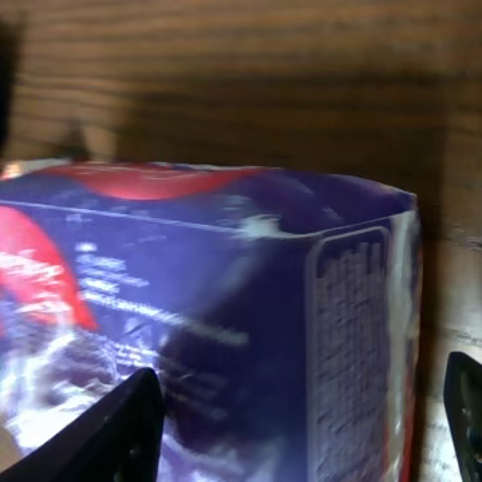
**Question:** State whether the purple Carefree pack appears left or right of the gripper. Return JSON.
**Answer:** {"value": "left"}

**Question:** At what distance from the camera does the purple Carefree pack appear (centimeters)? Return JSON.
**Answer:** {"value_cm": 7.8}

